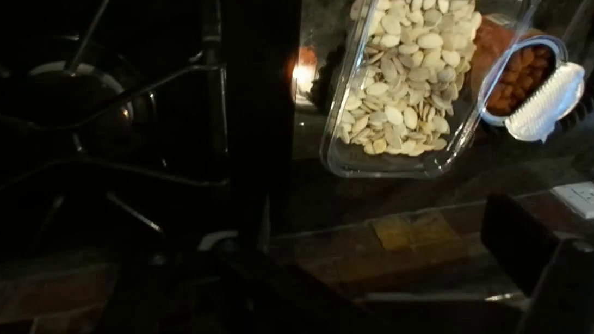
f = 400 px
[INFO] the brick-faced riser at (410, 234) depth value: 50.5 centimetres
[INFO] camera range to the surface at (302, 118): 38.8 centimetres
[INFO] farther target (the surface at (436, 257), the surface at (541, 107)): The surface at (436, 257)
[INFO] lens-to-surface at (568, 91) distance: 36.2 centimetres
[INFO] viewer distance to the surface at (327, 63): 35.6 centimetres
